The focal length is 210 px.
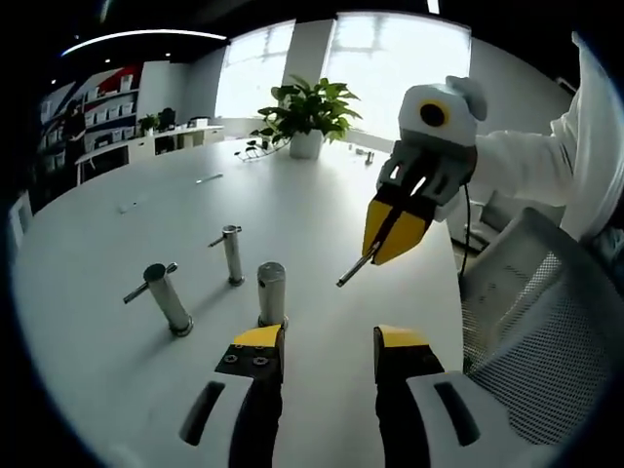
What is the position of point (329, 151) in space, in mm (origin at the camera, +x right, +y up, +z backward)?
(22, 491, -1102)

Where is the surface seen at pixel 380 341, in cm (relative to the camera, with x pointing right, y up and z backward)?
(2.9, -5.4, -9.5)

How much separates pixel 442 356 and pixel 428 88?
0.25 metres

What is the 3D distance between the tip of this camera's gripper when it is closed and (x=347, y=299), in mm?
97

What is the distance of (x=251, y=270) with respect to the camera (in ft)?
0.73

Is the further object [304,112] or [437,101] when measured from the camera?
[304,112]

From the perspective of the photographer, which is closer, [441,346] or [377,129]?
[441,346]

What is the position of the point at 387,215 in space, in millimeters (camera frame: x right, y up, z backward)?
(50, 18, -160)

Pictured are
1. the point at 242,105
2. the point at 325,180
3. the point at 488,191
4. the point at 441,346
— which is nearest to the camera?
the point at 441,346

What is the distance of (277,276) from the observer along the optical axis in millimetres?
133

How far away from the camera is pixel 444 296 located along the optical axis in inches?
9.16

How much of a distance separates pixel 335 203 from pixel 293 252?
20.3 centimetres

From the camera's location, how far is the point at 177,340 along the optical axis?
0.13 metres

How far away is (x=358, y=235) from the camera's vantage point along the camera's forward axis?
0.33 meters

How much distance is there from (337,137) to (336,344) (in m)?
0.92

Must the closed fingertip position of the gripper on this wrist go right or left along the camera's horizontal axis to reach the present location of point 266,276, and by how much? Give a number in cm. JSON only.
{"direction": "left", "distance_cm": 4.2}

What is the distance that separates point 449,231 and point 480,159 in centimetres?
236.4

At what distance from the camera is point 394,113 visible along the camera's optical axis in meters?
1.98

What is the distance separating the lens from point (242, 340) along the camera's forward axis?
87 mm

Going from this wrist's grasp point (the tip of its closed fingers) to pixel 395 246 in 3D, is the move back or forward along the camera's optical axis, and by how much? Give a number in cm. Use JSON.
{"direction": "forward", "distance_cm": 3.3}

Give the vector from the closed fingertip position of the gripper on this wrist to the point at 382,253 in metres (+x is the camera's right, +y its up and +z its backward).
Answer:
(0.040, 0.047, -0.035)

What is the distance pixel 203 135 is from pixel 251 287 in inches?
131.65

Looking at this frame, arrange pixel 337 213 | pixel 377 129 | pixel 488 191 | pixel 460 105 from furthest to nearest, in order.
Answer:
pixel 377 129 → pixel 488 191 → pixel 337 213 → pixel 460 105

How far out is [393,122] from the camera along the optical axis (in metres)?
2.02

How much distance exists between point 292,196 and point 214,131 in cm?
319.2

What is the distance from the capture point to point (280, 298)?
14.3 cm
